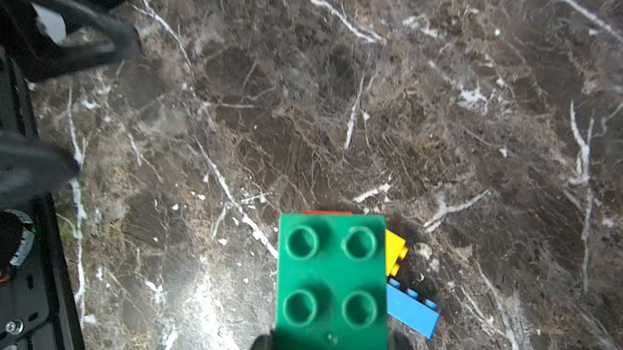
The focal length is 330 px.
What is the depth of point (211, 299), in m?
0.327
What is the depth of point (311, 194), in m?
0.346
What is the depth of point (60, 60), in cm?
18.4
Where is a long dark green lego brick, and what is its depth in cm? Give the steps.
Position in the image: (331, 329)
Edge pixels: (274, 332), (387, 332)
Size in pixels = 387 − 274 = 113 px
Actual size ≈ 3.0 cm
Depth = focal length × actual size ÷ size in pixels = 330 × 3.0 ÷ 113 = 8.8 cm
